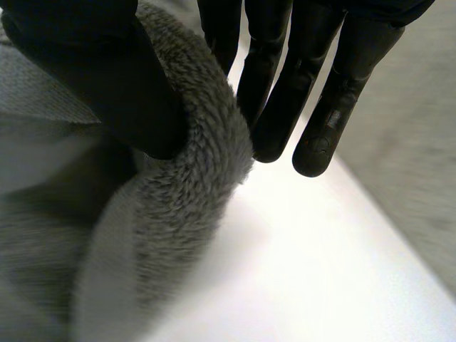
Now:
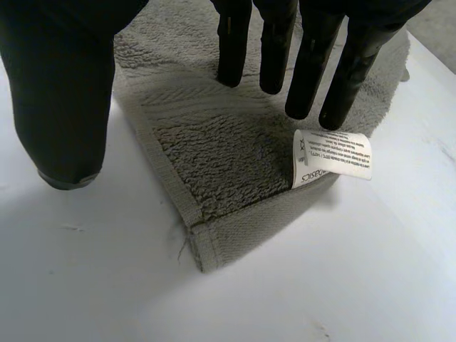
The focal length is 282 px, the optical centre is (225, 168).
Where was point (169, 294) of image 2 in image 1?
out of view
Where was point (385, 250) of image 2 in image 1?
out of view
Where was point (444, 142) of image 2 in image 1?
out of view
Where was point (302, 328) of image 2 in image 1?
out of view
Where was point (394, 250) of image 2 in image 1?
out of view
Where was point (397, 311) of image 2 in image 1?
out of view
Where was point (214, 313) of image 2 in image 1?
out of view
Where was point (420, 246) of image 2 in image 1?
out of view
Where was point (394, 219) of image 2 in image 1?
out of view
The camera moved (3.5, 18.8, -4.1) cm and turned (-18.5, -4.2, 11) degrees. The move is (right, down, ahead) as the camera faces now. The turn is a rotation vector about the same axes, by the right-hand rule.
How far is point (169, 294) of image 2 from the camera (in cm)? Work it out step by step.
Same point in image 1: out of view, so can't triangulate
Depth ≈ 10.6 cm
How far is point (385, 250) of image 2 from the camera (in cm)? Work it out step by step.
Same point in image 1: out of view, so can't triangulate
Depth ≈ 16.4 cm
